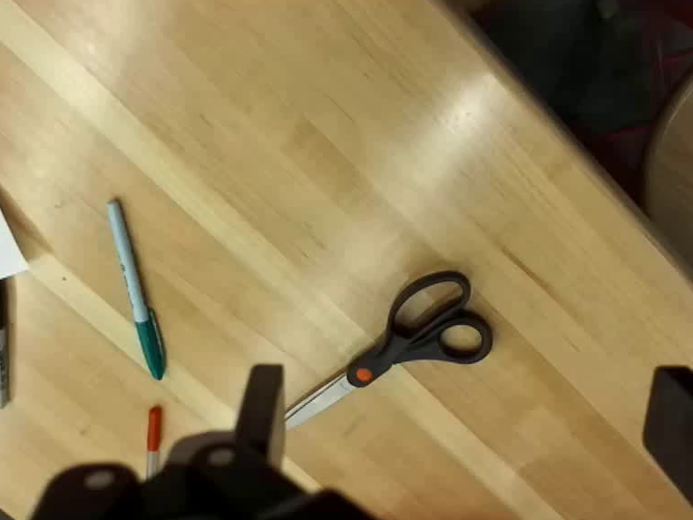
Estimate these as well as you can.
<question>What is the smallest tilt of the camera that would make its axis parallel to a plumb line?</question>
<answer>27°</answer>
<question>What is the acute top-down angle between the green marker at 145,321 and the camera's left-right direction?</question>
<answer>82°</answer>
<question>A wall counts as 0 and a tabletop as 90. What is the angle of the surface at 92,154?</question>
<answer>90°</answer>
